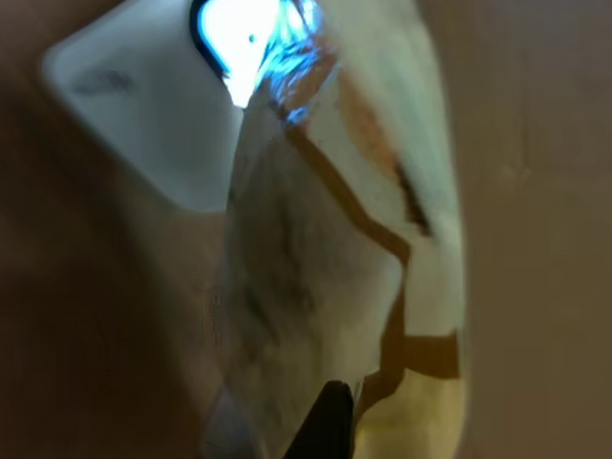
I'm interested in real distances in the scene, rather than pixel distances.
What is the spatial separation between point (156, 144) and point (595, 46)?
203mm

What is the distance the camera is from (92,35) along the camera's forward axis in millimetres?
172

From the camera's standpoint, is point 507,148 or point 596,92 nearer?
point 596,92

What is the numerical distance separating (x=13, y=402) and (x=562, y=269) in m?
0.29

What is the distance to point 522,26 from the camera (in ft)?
0.72

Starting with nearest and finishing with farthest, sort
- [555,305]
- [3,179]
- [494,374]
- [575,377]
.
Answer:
[3,179] < [555,305] < [575,377] < [494,374]

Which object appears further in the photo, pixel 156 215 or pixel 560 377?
pixel 560 377

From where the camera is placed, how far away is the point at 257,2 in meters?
0.17

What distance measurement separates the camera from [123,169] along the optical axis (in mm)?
201

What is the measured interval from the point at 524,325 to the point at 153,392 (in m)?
0.26

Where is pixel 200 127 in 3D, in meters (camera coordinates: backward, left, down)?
(-0.190, 0.041, -0.040)

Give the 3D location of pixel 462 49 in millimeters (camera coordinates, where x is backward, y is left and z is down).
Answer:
(-241, -84, -96)

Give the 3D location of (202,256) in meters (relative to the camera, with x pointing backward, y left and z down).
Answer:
(-0.232, 0.049, 0.013)

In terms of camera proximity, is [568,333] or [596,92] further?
[568,333]

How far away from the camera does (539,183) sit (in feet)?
0.85

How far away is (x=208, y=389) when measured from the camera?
0.24m

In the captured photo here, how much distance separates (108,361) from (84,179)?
0.08 meters

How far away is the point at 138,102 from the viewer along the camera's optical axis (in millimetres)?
184

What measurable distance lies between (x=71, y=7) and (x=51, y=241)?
0.09m

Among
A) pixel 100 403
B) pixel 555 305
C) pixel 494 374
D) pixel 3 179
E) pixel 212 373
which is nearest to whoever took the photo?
pixel 3 179

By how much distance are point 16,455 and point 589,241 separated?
0.30 m

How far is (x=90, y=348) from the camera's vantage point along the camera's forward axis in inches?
7.90

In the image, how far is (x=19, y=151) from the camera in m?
0.18
